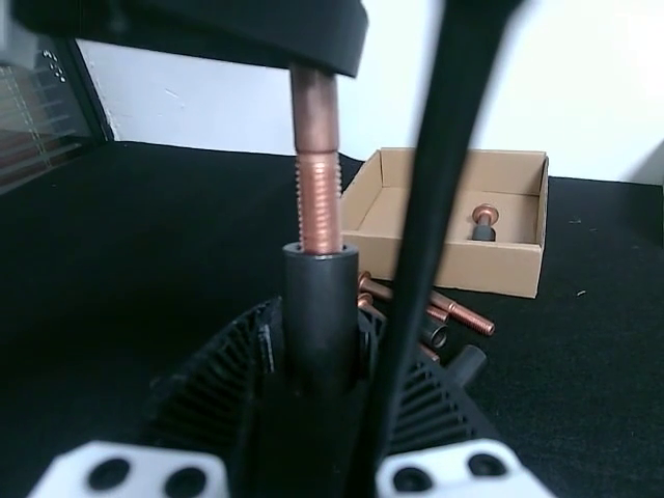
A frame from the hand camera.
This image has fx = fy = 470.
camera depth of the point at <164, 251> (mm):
417
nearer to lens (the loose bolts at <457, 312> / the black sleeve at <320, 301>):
black sleeve
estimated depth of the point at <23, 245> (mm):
465
